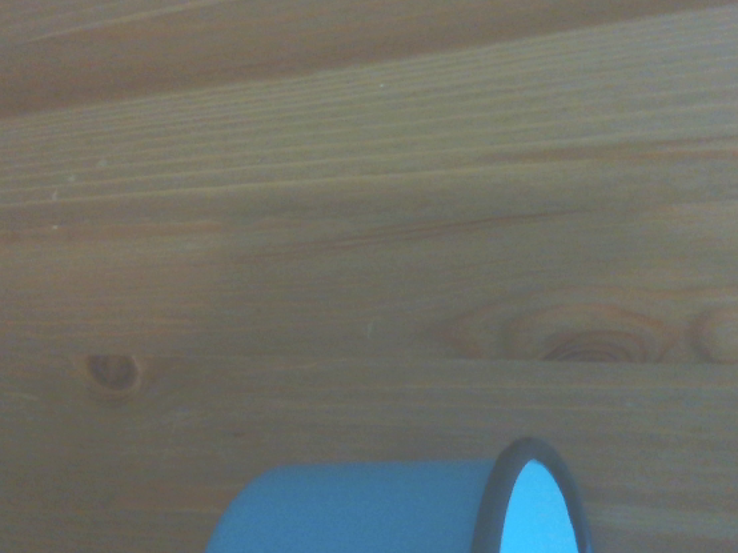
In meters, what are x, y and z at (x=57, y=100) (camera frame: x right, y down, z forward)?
(-0.131, -0.074, 0.344)

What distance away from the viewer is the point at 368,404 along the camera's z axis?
0.862 feet

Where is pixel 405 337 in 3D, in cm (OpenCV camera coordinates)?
(1.2, 2.0, 26.2)

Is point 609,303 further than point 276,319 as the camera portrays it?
No

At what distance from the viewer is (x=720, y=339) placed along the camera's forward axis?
0.226m

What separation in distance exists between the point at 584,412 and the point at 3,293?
0.236 m

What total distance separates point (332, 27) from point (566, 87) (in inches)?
3.59

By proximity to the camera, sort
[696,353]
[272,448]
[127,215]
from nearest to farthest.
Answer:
[696,353]
[272,448]
[127,215]

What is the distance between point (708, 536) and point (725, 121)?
0.116 m

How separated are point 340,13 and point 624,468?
0.184m

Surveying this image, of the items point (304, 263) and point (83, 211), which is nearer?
point (304, 263)

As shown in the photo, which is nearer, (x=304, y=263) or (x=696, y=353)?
(x=696, y=353)

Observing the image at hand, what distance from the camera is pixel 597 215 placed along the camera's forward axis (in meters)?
0.245

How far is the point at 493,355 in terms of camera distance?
0.818 ft

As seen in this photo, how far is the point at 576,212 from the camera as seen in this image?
0.813 ft

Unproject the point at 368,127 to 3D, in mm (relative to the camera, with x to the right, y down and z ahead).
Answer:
(0, -52, 282)

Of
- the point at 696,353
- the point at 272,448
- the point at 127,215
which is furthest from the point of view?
the point at 127,215

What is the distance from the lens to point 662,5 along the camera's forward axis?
24.9 centimetres

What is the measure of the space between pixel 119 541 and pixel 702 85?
24.5 cm

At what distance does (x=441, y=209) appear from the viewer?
0.265 metres

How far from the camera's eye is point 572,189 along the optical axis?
249 millimetres

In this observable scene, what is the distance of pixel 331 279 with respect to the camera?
0.908ft

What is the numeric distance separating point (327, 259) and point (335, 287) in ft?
0.035
